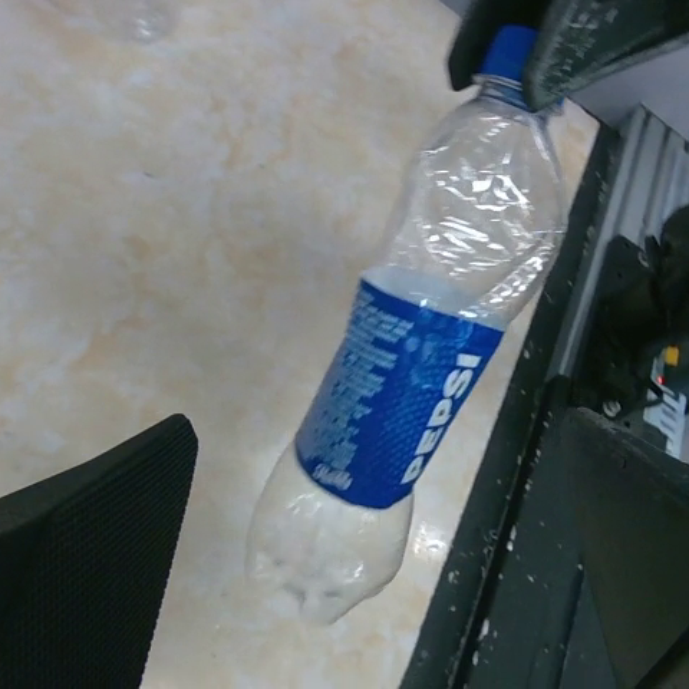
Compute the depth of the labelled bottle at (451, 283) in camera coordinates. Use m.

0.202 m.

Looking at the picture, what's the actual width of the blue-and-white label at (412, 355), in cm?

4.7 cm.

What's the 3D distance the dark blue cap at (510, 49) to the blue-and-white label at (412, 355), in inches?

4.0 in.

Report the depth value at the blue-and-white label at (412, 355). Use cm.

20.6 cm.

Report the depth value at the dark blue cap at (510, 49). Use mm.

197 mm.

